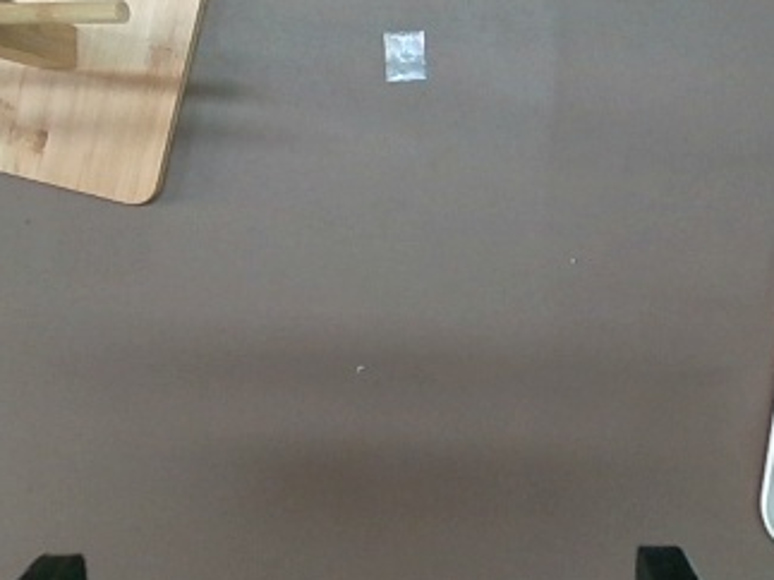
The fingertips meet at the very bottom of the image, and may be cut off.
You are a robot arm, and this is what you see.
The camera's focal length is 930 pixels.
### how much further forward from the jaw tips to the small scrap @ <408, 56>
around 41.2 cm

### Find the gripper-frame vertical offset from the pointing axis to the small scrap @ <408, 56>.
up 12.7 cm

